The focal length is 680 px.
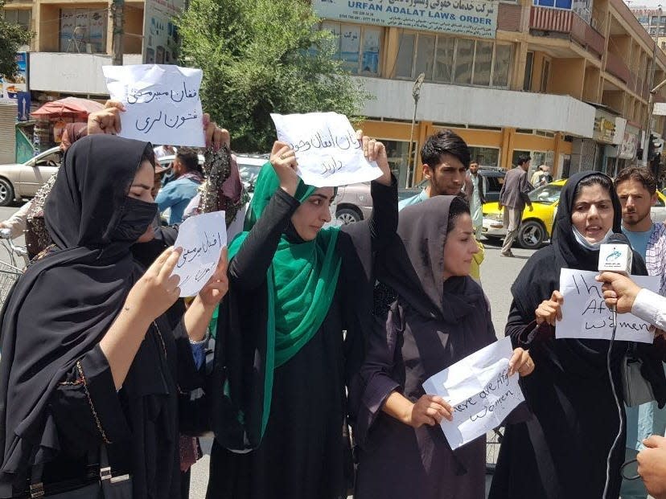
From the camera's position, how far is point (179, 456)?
92.7 inches

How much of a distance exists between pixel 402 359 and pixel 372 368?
120mm

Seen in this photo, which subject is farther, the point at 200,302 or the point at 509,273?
the point at 509,273

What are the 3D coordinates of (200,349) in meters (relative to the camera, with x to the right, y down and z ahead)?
(-0.48, 0.36, 2.45)

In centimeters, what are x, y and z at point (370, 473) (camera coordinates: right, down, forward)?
(14, 85, 256)

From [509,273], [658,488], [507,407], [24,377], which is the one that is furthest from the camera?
[509,273]

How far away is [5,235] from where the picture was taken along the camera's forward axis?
193 inches

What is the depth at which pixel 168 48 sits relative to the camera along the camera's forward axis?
2323 centimetres

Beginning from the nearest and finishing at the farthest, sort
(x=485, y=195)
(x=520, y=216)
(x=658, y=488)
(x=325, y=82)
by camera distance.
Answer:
(x=658, y=488) < (x=520, y=216) < (x=485, y=195) < (x=325, y=82)

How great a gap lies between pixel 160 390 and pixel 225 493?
716mm

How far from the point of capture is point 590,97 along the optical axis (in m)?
36.2

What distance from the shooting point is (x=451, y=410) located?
240 cm

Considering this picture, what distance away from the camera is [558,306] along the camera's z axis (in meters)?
2.69

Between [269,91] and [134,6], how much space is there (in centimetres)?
1035

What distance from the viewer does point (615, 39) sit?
44.2 metres

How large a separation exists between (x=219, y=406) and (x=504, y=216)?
13.4 meters

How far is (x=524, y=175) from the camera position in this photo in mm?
14172

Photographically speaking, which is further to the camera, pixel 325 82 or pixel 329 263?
pixel 325 82

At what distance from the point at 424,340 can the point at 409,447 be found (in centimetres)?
41

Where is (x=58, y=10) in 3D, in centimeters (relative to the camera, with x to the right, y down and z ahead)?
(-1206, -1052, 2973)

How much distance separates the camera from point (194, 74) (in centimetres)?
308

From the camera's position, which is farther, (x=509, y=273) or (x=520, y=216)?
(x=520, y=216)

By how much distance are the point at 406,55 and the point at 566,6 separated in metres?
7.48
